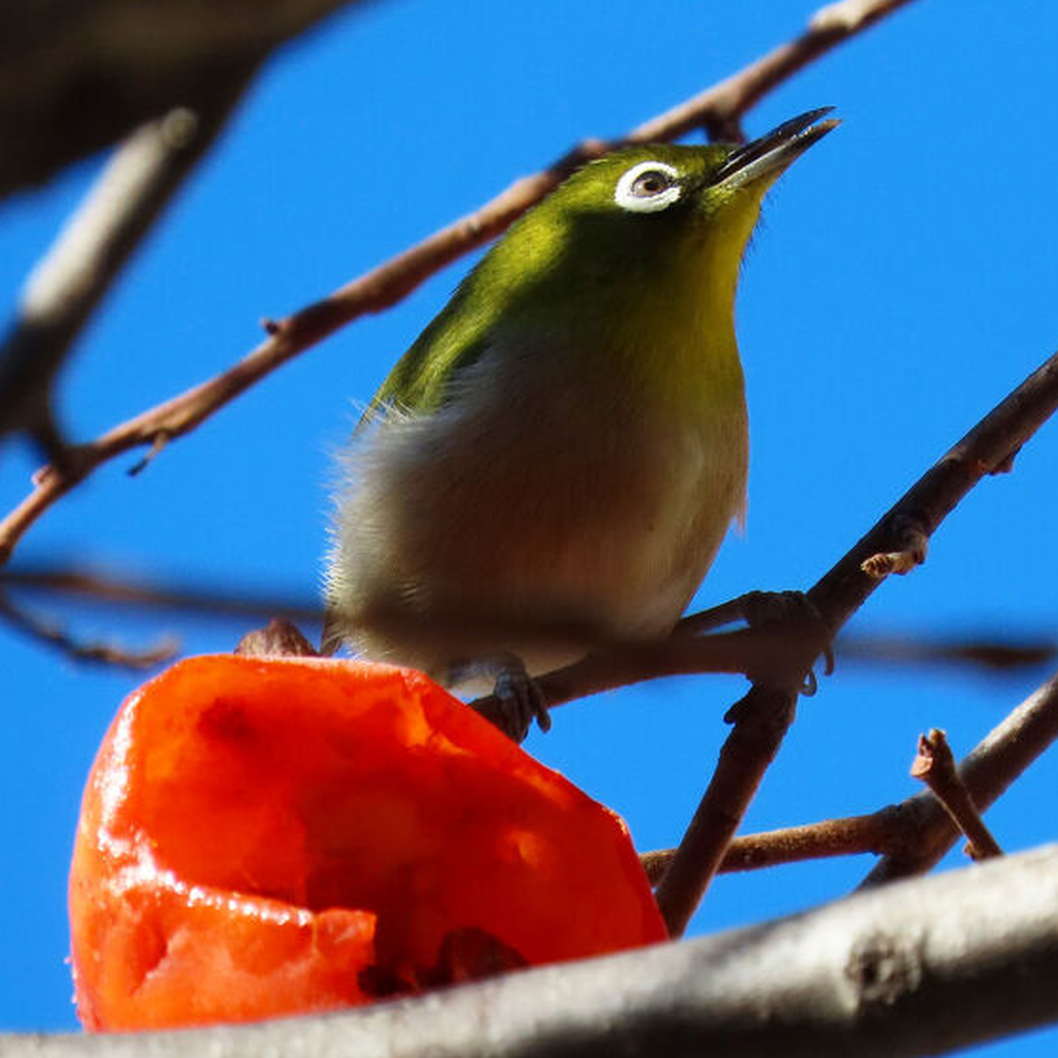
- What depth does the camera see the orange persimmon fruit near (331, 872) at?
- 327 mm.
